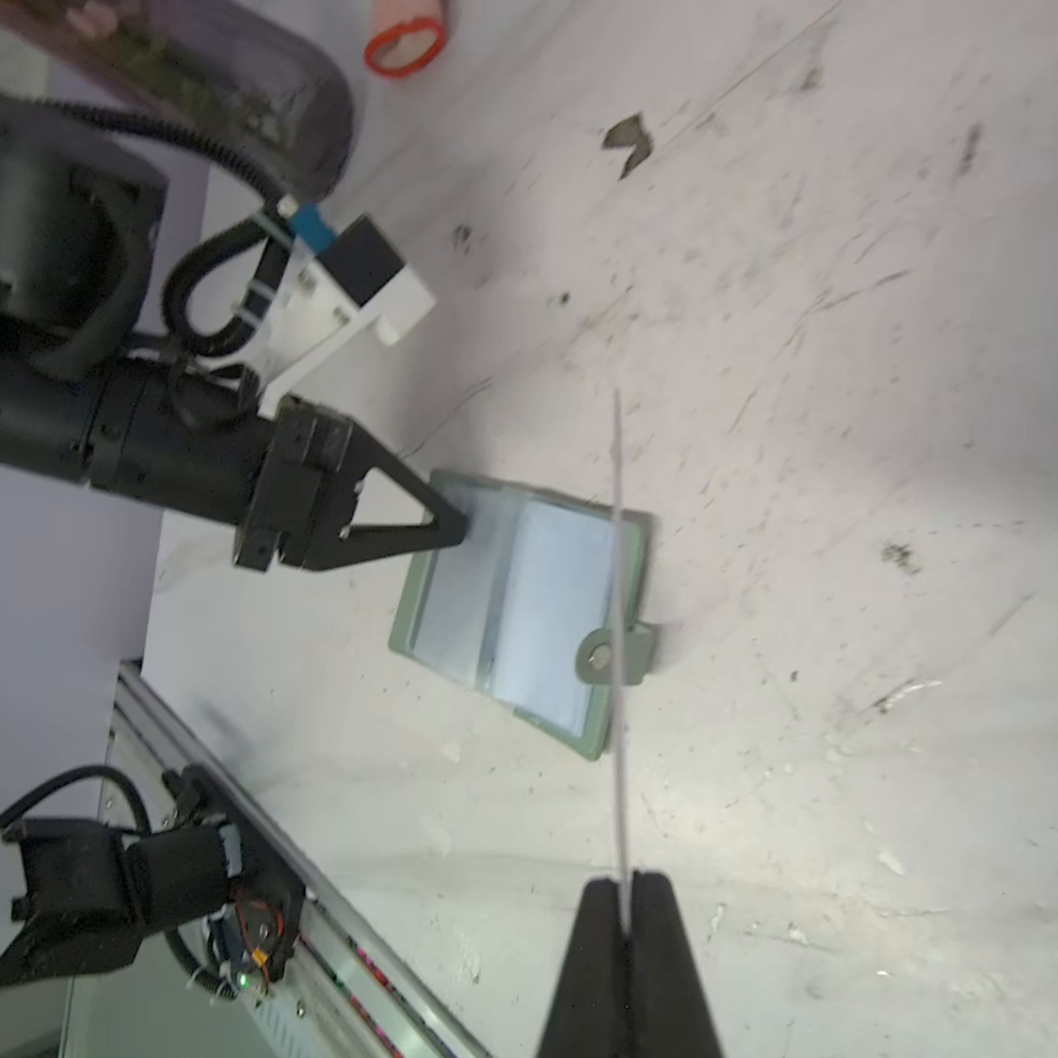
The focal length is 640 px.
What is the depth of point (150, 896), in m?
0.43
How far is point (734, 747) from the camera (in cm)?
25.5
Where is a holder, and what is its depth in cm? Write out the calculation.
Position in the image: (538, 596)
Edge pixels: (496, 699), (547, 491)
Apparent size = √((547 - 496)² + (699 - 491)²) = 214 px
Real size ≈ 10.6 cm
Distance = focal length × real size / apparent size = 640 × 10.6 / 214 = 31.7 cm
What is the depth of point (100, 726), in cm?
69.2
